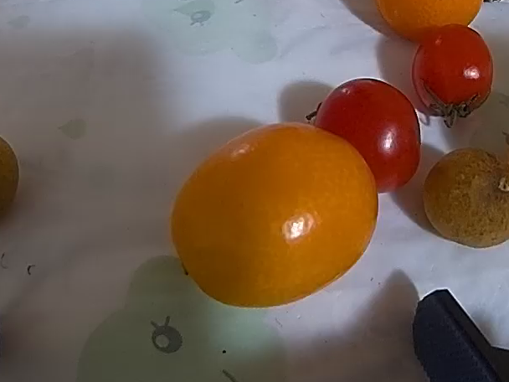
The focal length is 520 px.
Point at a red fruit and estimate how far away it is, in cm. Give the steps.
Pixel: (369, 115)
Edges: (338, 87), (416, 169)
Span in pixels = √((416 − 338)² + (169 − 87)²) = 113 px
Real span ≈ 2.8 cm
Distance = focal length × real span / span in pixels = 520 × 2.8 / 113 = 12.9 cm
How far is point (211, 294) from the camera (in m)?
0.103
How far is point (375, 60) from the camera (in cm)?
16.3
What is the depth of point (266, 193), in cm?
9.5
